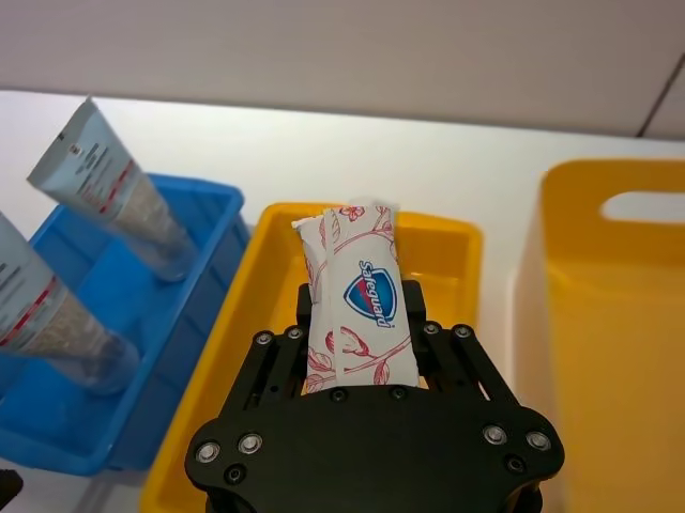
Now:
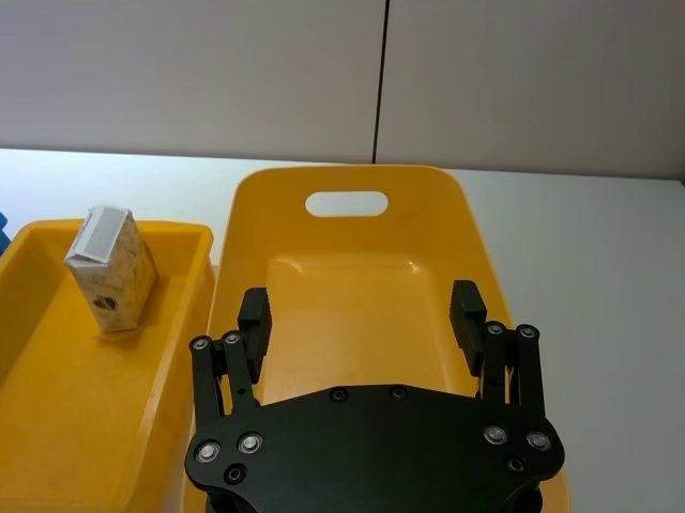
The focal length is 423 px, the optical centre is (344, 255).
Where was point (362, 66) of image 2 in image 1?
out of view
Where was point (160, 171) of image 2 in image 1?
[375, 140]
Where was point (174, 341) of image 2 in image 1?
hidden
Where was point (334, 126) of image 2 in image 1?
[604, 87]
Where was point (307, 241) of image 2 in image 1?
[584, 246]
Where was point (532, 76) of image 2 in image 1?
out of view
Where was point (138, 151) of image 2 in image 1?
[347, 115]
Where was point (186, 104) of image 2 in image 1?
[417, 61]
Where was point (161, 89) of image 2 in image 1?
[391, 43]
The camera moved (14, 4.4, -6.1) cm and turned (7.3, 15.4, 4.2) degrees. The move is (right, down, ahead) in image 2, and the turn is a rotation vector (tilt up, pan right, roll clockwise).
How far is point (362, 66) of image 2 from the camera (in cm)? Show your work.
In image 1: out of view, so can't triangulate
Depth ≈ 48.6 cm
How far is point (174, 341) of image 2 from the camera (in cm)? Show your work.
In image 1: hidden, so can't triangulate
Depth ≈ 32.0 cm
